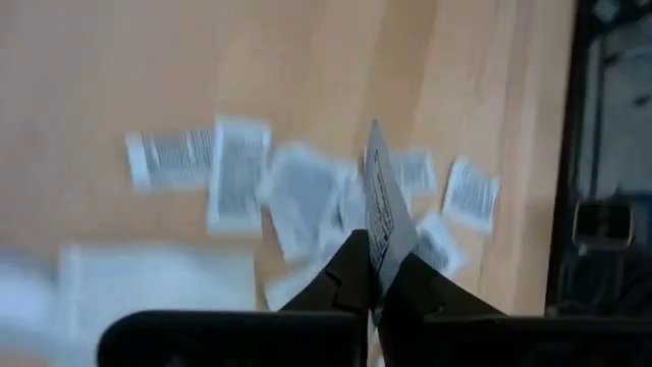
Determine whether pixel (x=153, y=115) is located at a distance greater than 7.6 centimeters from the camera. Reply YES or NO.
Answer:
YES.
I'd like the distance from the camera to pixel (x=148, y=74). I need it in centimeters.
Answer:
Around 17.5 centimeters.
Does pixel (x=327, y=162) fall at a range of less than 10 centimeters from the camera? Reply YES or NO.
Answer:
NO.
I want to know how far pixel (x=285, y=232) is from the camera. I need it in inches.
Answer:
Around 7.8 inches.
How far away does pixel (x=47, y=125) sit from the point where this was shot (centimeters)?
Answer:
Around 15.4 centimeters.
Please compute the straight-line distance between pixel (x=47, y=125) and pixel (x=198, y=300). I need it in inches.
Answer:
Around 4.4 inches.
